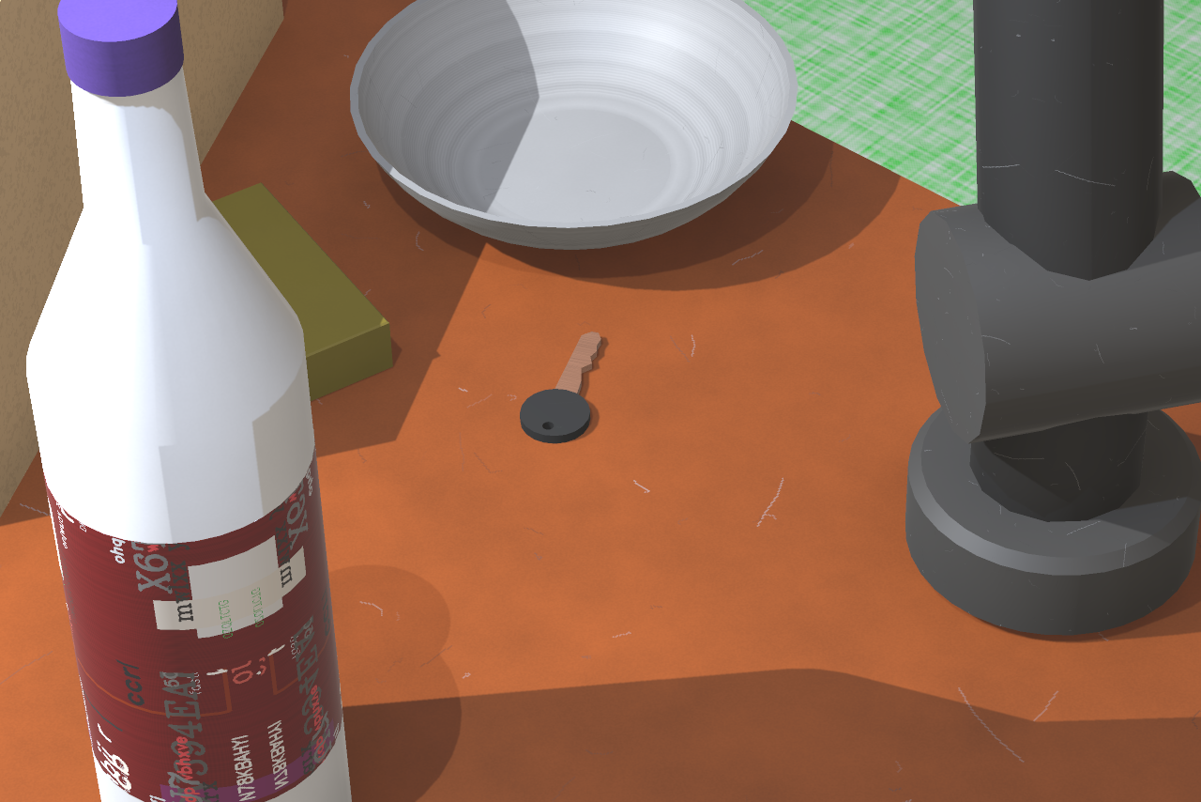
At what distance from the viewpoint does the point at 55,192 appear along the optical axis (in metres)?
1.177

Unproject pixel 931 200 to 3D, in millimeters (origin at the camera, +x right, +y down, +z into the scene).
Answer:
(123, -74, 1291)

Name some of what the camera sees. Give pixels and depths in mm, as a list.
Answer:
- key [562,399]: 1207 mm
- bowl [573,113]: 1329 mm

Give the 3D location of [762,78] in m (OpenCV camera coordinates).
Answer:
(0.060, -0.120, 1.299)

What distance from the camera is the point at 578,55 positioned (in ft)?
4.398

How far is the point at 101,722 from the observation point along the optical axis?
101.4cm

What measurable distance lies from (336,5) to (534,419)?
266 mm

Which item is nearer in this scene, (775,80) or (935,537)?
(935,537)

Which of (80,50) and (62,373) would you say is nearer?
(80,50)

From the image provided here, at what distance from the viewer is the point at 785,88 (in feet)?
4.198

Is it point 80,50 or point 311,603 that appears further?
point 311,603

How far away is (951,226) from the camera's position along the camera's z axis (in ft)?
3.484

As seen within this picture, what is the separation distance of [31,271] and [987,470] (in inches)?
12.82

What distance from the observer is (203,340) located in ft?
3.011

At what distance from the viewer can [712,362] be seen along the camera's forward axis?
122.6 cm

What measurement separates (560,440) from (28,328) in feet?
0.605

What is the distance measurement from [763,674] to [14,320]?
0.906ft

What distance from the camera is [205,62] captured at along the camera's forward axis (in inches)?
51.28
